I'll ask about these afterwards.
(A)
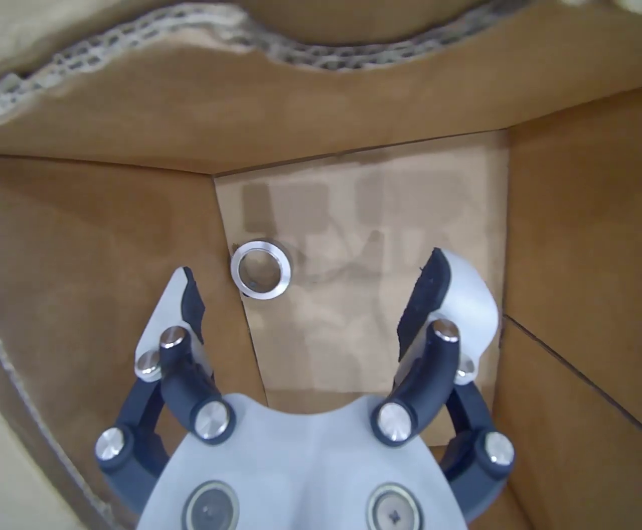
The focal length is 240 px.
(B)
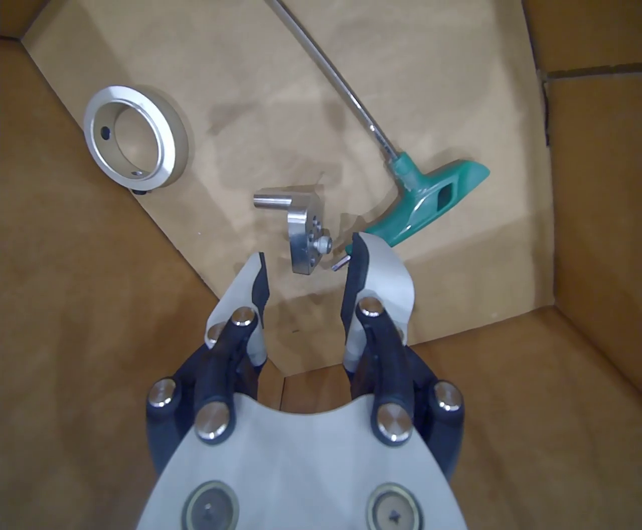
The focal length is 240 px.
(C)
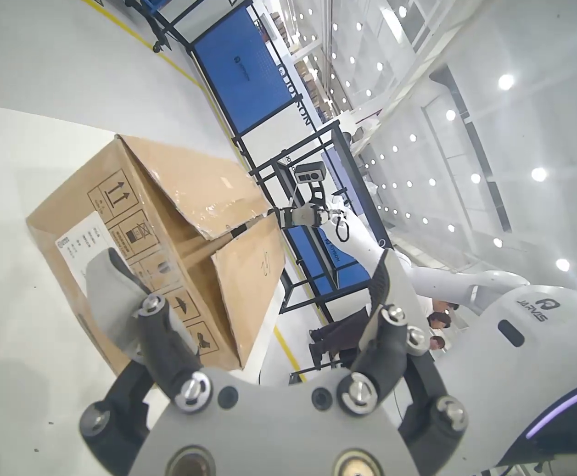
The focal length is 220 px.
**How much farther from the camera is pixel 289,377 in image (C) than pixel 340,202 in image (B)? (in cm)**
165.0 cm.

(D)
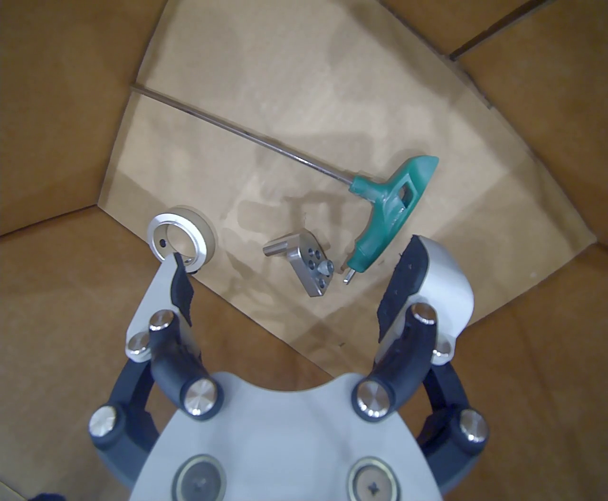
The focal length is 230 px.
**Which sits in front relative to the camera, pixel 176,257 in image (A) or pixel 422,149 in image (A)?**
Pixel 176,257 in image (A).

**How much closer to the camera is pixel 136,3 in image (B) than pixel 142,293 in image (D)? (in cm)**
6.4 cm.

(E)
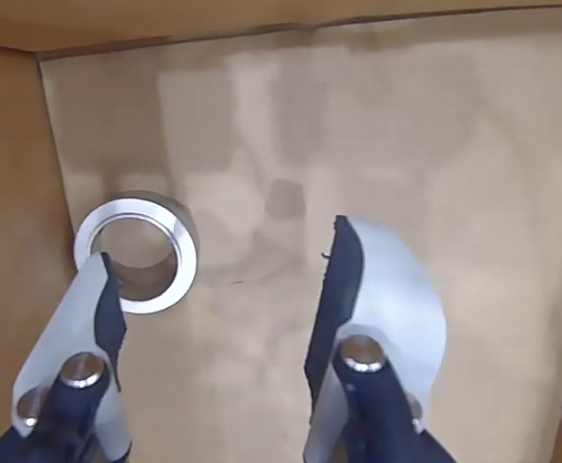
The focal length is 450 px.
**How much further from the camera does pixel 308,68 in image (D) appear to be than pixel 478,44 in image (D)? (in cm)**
Around 3.6 cm.

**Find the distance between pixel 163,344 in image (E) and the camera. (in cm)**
Around 19.7 cm.

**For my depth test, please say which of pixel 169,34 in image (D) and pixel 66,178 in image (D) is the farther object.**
Pixel 66,178 in image (D).

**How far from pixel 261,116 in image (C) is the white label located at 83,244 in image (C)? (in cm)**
Around 337.1 cm.

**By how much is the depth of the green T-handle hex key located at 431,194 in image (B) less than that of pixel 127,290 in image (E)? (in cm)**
6.7 cm.

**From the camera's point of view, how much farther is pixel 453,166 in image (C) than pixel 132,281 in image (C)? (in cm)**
Around 512.0 cm.

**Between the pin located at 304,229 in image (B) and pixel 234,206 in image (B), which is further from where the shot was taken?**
Pixel 234,206 in image (B).

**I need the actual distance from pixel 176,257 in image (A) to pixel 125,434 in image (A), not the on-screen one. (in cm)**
Around 9.7 cm.

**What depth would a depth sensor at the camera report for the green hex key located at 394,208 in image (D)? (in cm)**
Around 12.6 cm.

